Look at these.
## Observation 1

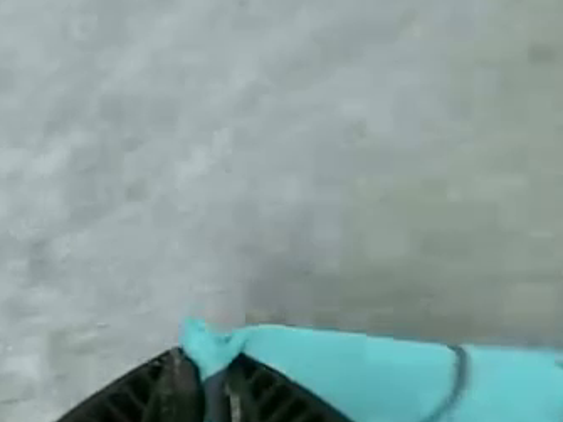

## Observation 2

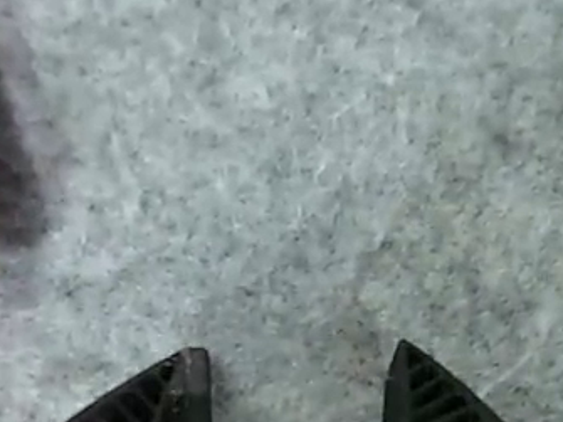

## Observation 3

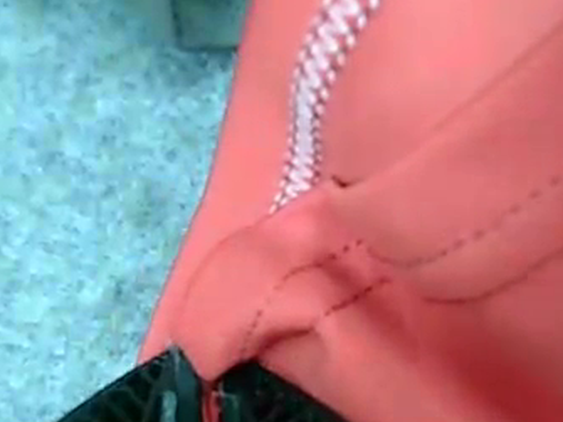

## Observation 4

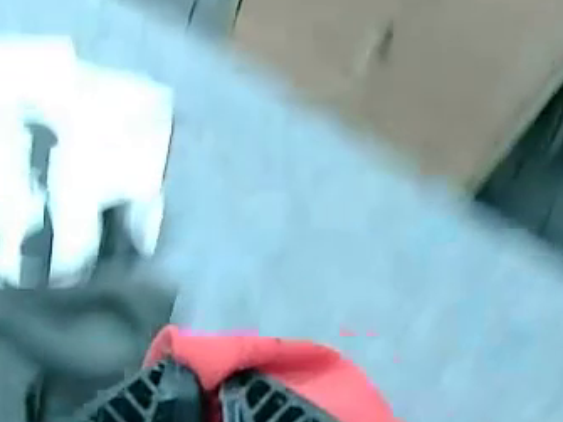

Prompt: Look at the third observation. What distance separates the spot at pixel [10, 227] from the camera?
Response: About 113 millimetres from the camera.

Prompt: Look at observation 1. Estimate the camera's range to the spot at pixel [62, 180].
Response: 134 millimetres, roughly.

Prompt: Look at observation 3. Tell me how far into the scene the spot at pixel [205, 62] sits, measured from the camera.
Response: 113 millimetres or so.

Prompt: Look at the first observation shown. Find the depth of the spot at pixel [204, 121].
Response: Roughly 137 millimetres from the viewpoint.

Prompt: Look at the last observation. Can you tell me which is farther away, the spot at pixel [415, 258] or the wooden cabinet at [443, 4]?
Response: I'd go with the wooden cabinet at [443, 4].

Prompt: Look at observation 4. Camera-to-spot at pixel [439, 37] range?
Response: Around 1120 millimetres.

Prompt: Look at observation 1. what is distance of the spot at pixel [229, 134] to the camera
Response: The spot at pixel [229, 134] sits about 138 millimetres away.

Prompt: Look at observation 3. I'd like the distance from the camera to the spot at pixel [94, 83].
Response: Close to 112 millimetres.

